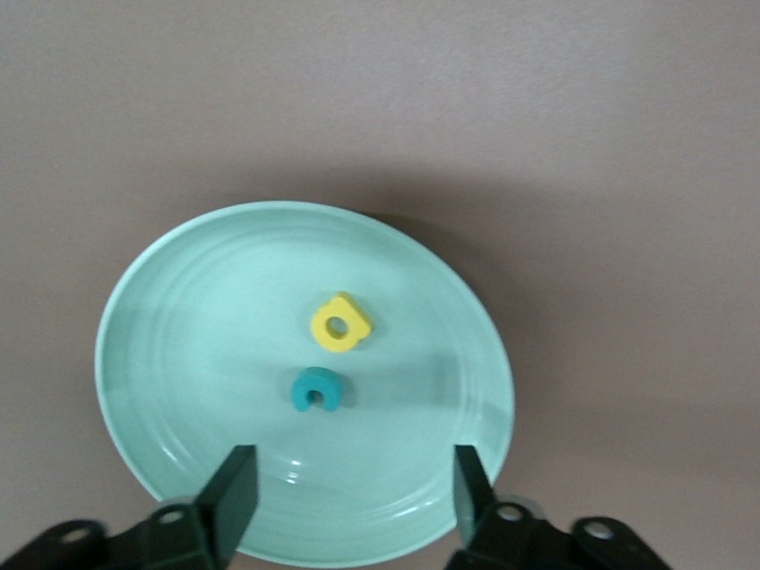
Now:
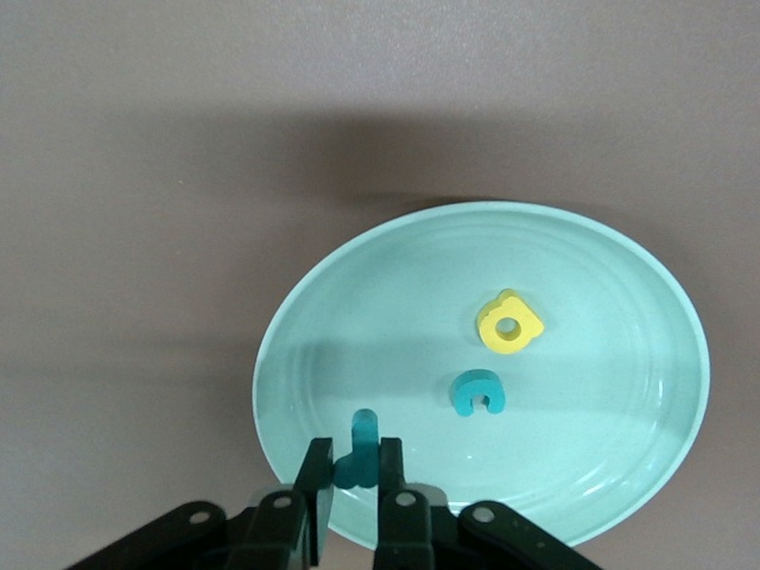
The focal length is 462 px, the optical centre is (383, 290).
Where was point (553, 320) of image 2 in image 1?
[383, 324]
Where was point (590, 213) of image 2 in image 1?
[417, 233]
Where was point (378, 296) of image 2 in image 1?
[224, 282]
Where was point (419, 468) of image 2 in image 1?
[260, 459]
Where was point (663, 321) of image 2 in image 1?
[470, 336]
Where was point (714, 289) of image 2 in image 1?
[529, 318]
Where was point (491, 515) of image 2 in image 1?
on the gripper
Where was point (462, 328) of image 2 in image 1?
[300, 324]
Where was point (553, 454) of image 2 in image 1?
[385, 460]
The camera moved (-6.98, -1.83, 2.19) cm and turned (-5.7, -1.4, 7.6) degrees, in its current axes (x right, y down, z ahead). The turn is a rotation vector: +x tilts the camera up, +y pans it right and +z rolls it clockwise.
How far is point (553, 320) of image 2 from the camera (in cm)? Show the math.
Match in image 1: (383, 324)
Lens distortion: small
With the camera's turn undone = (383, 324) rotated by (5.7, 1.4, -7.6) degrees = (396, 277)
Shift in x = 396 − 553 = -157 px
Pixels from centre = 396 − 383 = 13 px
Depth = (focal length × move right − pixels from centre × move ahead) / shift = (462 × (-6.98) − 13 × 2.19) / (-157) = (-3224.76 − 28.47) / (-157) = -3253.23 / (-157) = 20.7 cm
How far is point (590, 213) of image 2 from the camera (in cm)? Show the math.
Match in image 1: (417, 233)
Lens distortion: small
With the camera's turn undone = (417, 233) rotated by (5.7, 1.4, -7.6) degrees = (418, 181)
Shift in x = 418 − 590 = -172 px
Pixels from centre = 418 − 383 = 35 px
Depth = (focal length × move right − pixels from centre × move ahead) / shift = (462 × (-6.98) − 35 × 2.19) / (-172) = (-3224.76 − 76.65) / (-172) = -3301.41 / (-172) = 19.2 cm
